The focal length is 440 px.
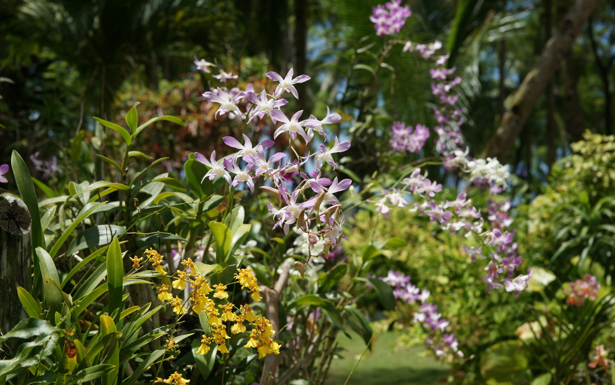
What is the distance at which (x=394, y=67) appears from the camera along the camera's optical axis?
306 centimetres

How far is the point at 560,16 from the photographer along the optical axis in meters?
4.48

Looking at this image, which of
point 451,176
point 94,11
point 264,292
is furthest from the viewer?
point 451,176

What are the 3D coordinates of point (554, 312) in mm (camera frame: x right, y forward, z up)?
(1498, 2693, -727)

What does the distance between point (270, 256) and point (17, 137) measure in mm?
2947

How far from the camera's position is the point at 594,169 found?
2.99 meters

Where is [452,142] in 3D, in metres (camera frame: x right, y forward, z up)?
(0.78, 2.39, 0.27)

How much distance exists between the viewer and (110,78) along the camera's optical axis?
511 centimetres

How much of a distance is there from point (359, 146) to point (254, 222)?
0.58m

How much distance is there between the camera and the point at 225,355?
1030 millimetres

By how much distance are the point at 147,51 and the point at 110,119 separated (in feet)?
7.23

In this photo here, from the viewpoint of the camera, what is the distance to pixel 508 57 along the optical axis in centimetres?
1625

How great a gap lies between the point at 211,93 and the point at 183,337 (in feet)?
1.69

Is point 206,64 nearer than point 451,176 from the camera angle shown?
Yes

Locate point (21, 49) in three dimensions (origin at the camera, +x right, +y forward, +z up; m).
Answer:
(-3.16, 4.92, 1.58)

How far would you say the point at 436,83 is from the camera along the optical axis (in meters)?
2.81

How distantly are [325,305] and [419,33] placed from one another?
15.4 ft

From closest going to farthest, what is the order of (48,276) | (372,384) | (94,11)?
(48,276) < (372,384) < (94,11)

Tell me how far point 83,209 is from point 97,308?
0.38m

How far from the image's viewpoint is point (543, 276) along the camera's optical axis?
271 centimetres

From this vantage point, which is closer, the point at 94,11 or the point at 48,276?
the point at 48,276

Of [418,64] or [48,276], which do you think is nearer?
[48,276]

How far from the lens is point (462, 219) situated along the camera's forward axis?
1319 mm
